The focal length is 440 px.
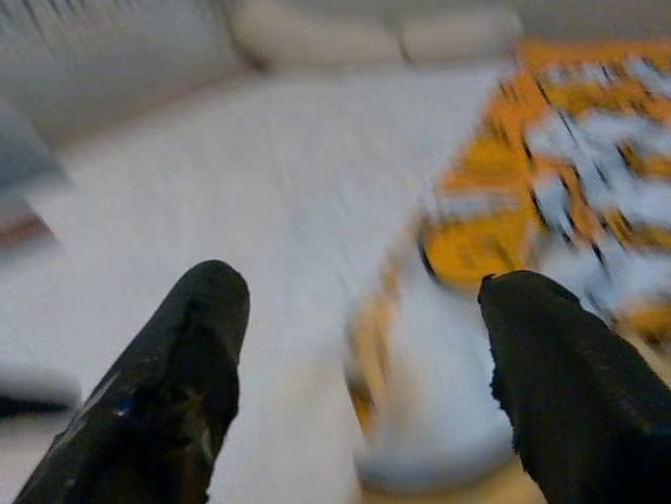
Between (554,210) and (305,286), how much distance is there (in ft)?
0.77

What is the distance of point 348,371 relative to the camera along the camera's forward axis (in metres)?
0.30

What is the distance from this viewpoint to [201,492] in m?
0.07

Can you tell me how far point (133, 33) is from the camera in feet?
3.19

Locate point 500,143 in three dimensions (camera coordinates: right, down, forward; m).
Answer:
(0.215, -0.142, 0.573)

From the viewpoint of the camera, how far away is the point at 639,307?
27.8cm

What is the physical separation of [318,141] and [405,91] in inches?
10.18

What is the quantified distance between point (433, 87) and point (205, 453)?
2.930ft

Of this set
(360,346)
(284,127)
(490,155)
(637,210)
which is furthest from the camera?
(284,127)

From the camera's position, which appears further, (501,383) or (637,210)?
(637,210)

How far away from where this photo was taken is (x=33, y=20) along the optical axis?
0.83 m

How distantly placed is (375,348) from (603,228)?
22.6 centimetres

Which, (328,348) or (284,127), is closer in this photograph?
(328,348)

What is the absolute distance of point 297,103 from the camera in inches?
35.56

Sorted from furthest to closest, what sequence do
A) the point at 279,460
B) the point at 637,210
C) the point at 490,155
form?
the point at 490,155 > the point at 637,210 > the point at 279,460

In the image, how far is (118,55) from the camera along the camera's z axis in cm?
94.9

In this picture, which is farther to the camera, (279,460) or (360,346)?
(360,346)

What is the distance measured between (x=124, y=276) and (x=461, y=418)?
14.47 inches

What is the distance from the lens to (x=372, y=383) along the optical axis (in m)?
0.29

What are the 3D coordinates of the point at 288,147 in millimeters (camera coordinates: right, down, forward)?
(-76, -169, 711)

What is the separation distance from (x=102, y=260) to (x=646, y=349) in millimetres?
509

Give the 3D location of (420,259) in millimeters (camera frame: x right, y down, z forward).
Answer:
(73, 7, 380)

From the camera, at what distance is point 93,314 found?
41.4cm
